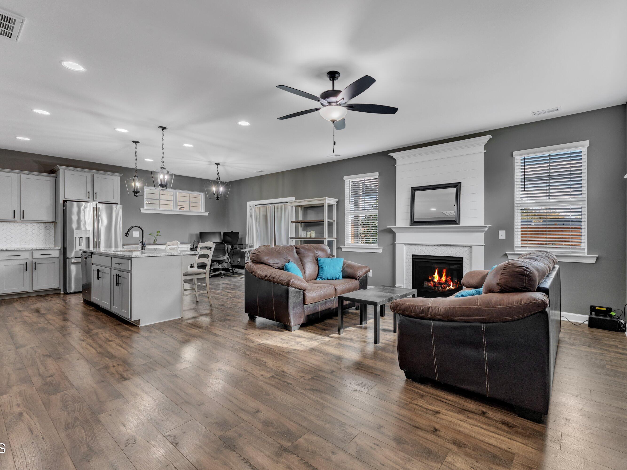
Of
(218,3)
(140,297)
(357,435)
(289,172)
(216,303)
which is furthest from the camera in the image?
(289,172)

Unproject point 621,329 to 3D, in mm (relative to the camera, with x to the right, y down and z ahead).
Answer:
(3510, 1080, 3537)

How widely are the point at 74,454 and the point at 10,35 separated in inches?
119

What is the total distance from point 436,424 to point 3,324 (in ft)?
16.5

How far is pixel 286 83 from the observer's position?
3.36 meters

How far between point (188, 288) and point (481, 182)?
16.2 feet

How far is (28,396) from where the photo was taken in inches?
89.3

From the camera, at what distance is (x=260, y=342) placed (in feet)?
11.0

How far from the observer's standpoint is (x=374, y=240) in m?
6.28

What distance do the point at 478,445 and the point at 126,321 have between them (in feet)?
13.4

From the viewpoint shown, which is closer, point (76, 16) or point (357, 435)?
point (357, 435)

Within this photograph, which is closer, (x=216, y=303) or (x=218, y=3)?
(x=218, y=3)

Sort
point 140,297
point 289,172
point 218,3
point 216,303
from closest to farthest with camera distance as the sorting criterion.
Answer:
point 218,3 → point 140,297 → point 216,303 → point 289,172

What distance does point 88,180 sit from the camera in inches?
258

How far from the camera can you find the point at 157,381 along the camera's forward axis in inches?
96.9

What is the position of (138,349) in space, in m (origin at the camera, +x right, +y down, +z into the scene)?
(-1.69, 1.11, 3.16)

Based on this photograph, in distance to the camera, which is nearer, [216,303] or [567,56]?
[567,56]

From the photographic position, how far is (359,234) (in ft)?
21.4

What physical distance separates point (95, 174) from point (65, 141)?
1186mm

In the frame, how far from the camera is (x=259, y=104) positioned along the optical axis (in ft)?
12.8

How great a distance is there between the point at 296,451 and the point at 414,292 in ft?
8.64

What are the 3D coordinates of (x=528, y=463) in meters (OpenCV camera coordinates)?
(1.04, 1.10, 1.51)

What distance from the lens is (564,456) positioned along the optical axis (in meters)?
1.56
